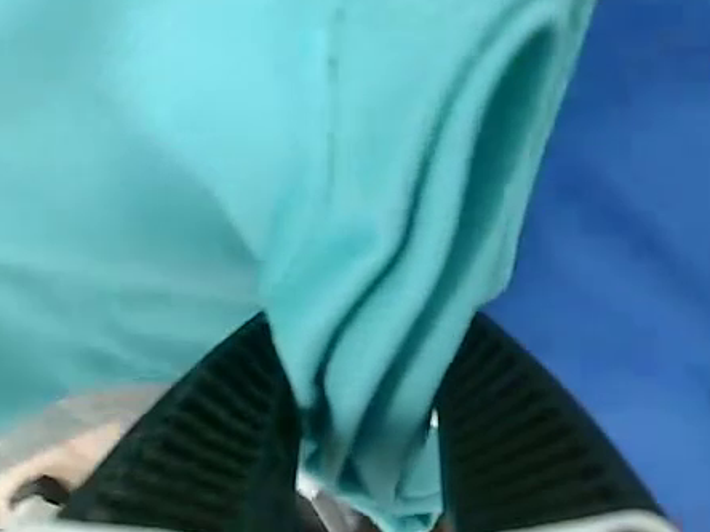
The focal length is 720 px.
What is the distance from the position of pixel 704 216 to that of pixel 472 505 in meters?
0.170

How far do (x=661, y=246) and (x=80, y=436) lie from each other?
226 mm

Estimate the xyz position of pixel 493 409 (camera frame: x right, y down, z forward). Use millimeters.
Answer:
(19, 20, 101)

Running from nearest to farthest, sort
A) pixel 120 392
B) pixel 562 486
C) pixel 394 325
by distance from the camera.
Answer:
pixel 562 486, pixel 394 325, pixel 120 392

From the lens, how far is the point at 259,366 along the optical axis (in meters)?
0.111

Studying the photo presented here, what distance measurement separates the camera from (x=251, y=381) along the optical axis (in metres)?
0.108

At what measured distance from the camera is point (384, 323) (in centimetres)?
10.8

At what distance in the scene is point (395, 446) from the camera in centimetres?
12.2

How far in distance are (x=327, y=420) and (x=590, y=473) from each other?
0.147 feet

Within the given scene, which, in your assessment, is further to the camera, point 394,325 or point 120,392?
point 120,392

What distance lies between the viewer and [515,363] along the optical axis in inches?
4.27

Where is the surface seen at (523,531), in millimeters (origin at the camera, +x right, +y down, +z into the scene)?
(19, 29, 82)

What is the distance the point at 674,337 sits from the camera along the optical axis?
233 millimetres

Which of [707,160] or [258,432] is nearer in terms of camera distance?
[258,432]

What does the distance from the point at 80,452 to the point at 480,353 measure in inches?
9.08

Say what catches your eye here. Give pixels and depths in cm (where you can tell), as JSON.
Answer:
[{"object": "teal shirt", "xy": [131, 123]}, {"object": "blue shirt", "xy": [690, 253], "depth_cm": 22.5}]

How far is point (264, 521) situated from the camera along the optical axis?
0.308ft

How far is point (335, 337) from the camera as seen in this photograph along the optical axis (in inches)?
4.44
